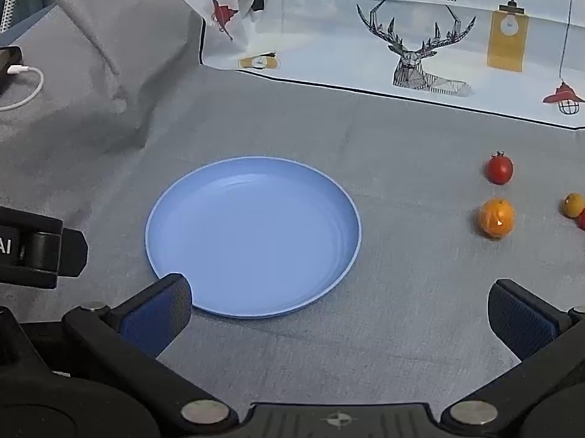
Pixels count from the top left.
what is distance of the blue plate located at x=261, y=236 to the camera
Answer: About 416 millimeters.
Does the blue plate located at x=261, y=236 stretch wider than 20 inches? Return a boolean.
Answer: False
